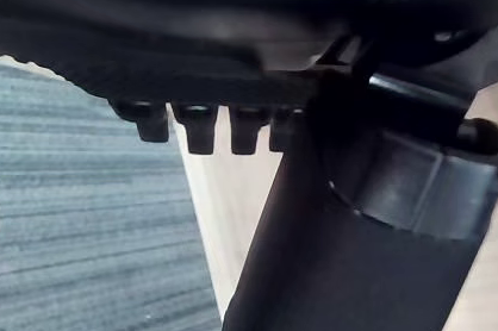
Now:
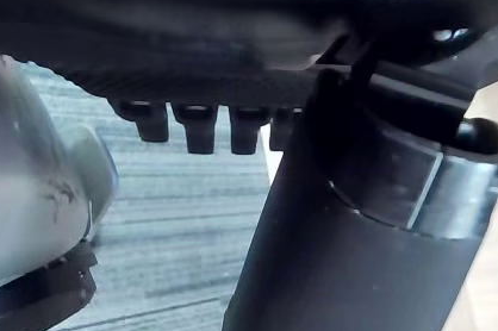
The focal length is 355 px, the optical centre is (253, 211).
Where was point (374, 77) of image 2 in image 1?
on the gripper
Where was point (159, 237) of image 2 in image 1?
[61, 284]
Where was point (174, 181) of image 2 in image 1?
[79, 217]
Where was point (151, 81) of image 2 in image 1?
on the gripper
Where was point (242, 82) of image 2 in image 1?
on the gripper
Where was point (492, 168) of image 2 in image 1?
on the gripper
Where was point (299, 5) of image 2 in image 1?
on the gripper
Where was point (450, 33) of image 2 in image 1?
on the gripper
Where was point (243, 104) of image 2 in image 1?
on the gripper
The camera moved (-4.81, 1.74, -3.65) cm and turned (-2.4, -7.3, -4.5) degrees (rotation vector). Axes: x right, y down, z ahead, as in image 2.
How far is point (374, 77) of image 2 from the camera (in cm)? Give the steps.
Same point in image 1: it moves with the camera, so can't triangulate
Depth by eye ≈ 4.6 cm
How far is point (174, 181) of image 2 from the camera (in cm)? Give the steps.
Same point in image 1: (79, 217)
Lens distortion: small
With the camera's turn undone = (79, 217) rotated by (2.4, 7.3, 4.5) degrees = (133, 191)
Disparity in x = 133 − 174 = -41 px
Pixels from centre = 133 − 253 = -120 px
Depth = (focal length × move right − pixels from centre × move ahead) / disparity = (355 × (-4.81) − (-120) × (-3.65)) / (-41) = (-1707.55 − 438) / (-41) = -2145.55 / (-41) = 52.3 cm
